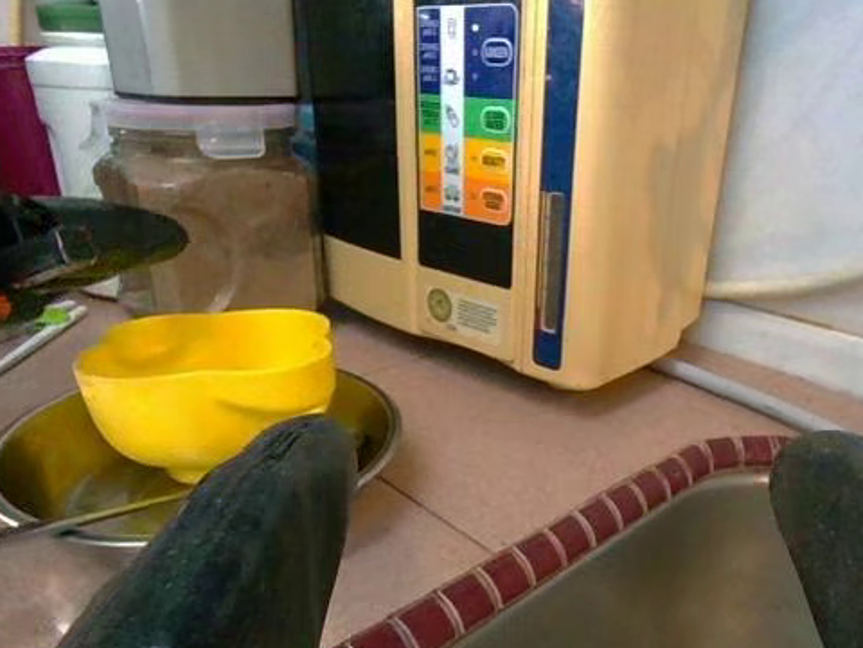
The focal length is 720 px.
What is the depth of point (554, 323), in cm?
36.1
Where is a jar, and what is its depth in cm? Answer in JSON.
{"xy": [216, 168], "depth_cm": 40.6}
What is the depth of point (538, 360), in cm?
37.4
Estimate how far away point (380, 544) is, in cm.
28.5
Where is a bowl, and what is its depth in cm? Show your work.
Position in the image: (180, 389)
Endpoints: (87, 405), (333, 389)
Apparent size = √((333 - 87)² + (405 - 389)²) = 247 px
Real size ≈ 9.4 cm
Depth = focal length · real size / apparent size = 720 · 9.4 / 247 = 27.4 cm
